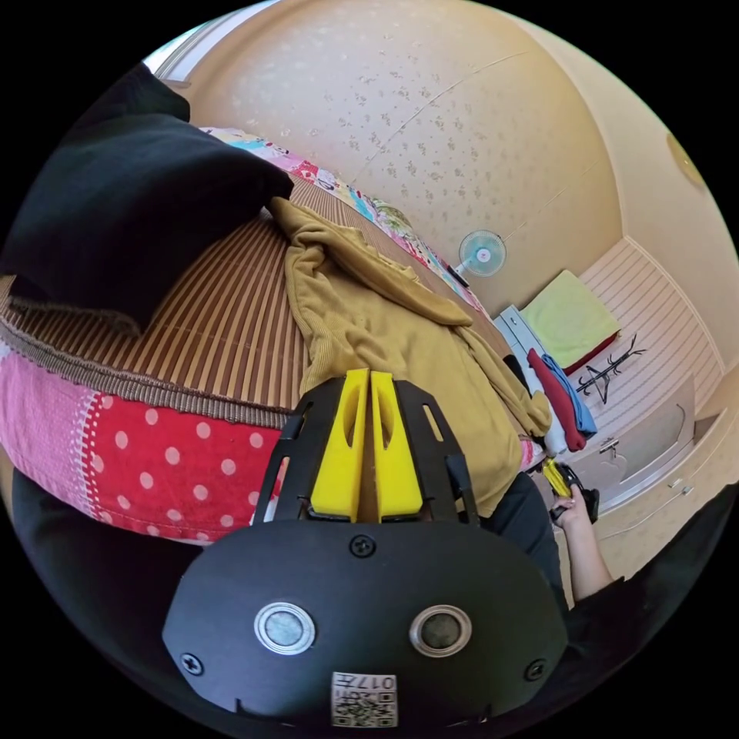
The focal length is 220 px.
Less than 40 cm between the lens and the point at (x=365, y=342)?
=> yes
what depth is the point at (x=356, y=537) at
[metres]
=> The camera is 0.048 m from the point at (x=356, y=537).
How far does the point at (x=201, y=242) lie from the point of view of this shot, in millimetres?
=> It's roughly 155 mm from the lens.
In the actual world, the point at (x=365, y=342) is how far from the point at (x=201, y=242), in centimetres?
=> Around 20.7 cm.
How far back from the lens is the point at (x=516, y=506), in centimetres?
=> About 37.8 cm from the camera.
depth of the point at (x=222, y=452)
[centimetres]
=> About 10.5 cm.
